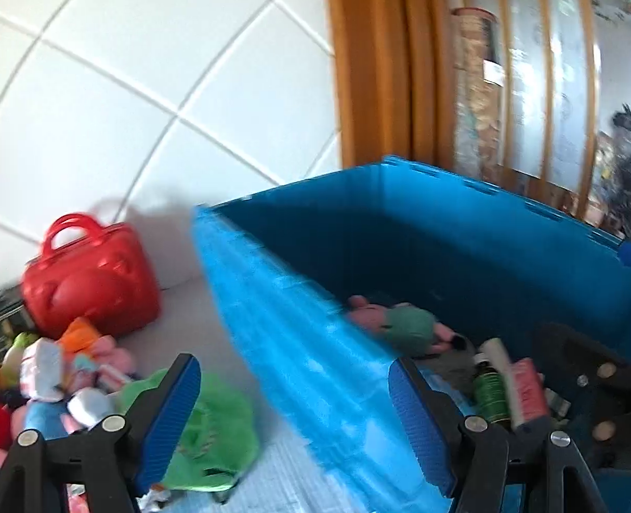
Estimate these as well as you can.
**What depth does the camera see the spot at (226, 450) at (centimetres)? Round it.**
Roughly 39 cm from the viewpoint.

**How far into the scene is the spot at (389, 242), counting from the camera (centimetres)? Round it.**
About 67 cm.

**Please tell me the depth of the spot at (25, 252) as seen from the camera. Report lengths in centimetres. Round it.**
Depth: 52 cm.

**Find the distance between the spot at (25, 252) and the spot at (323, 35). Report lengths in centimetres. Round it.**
Around 99 cm.

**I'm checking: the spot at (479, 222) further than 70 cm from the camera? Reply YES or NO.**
NO

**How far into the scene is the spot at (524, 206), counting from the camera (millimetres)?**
Close to 405 mm.

